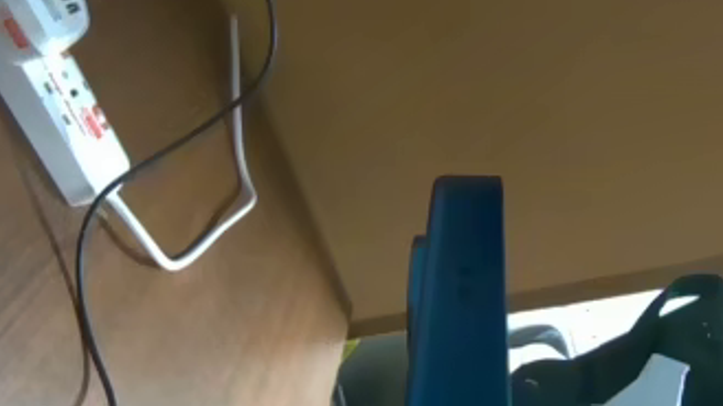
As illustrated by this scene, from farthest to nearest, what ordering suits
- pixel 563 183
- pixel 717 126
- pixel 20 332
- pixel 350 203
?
pixel 350 203 → pixel 563 183 → pixel 717 126 → pixel 20 332

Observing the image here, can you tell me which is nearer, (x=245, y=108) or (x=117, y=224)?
(x=117, y=224)

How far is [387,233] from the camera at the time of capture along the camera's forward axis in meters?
0.99

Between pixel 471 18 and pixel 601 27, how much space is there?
148mm

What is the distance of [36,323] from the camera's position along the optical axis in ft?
1.57

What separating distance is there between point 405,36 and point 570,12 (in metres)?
0.19

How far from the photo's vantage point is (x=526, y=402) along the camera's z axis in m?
0.17

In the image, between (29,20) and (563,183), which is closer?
(29,20)

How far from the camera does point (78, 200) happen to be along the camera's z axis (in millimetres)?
541

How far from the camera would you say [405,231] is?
0.98 m

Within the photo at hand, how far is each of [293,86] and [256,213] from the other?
18.4 cm

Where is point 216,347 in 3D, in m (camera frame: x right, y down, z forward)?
(-0.131, 0.135, 0.676)

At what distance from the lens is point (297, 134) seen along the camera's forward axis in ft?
3.13

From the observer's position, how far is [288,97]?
93.2 centimetres

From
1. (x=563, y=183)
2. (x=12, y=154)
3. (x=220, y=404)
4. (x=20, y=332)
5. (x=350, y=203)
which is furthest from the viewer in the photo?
(x=350, y=203)

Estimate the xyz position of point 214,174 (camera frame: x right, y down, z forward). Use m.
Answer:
(-0.146, -0.027, 0.764)

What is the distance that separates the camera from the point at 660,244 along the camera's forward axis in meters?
0.91

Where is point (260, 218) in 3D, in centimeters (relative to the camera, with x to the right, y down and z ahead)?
(-11.1, 1.9, 83.9)

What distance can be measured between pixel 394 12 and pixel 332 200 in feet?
0.87

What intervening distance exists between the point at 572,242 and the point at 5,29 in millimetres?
693

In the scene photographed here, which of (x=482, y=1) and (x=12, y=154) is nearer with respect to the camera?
(x=12, y=154)

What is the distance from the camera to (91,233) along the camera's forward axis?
0.56 m

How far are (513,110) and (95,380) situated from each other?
22.17 inches
